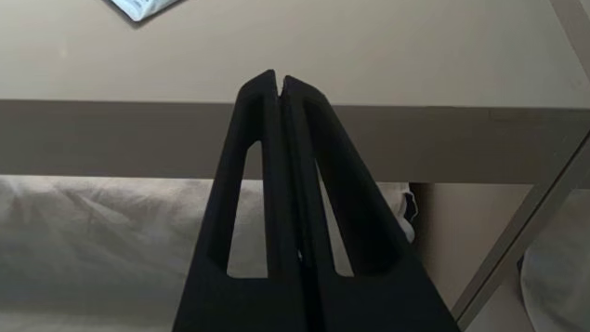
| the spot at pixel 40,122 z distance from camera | 40 centimetres. |
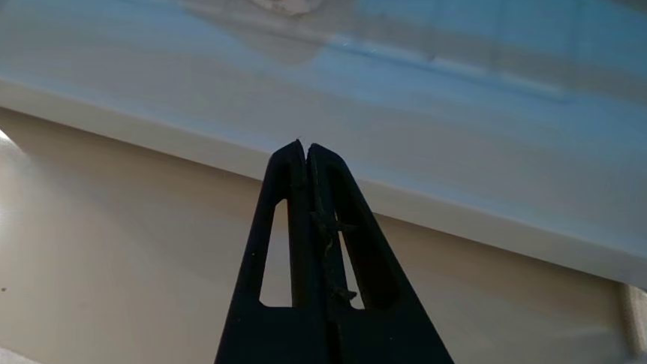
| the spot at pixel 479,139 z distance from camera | 20 centimetres. |
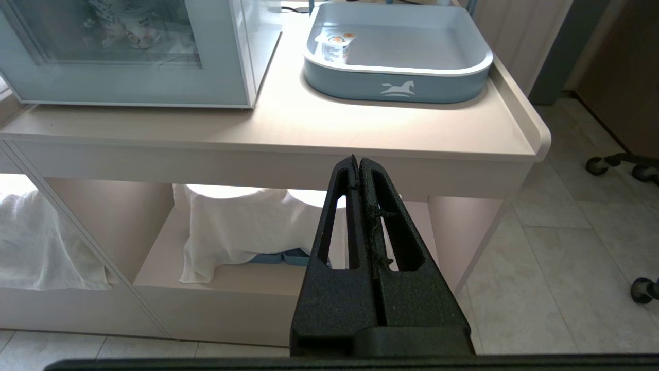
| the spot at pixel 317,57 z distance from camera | 57 centimetres. |
